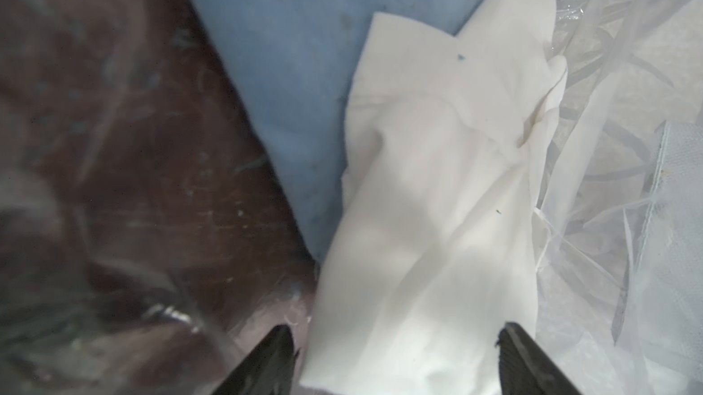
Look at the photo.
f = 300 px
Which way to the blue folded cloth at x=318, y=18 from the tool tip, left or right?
left
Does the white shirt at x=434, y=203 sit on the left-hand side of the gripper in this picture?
no
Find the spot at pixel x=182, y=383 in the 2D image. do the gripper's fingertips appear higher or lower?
higher
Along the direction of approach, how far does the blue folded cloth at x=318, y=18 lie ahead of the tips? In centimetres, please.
2.6
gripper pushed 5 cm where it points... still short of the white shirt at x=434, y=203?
no
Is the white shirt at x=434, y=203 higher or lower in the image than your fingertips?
higher
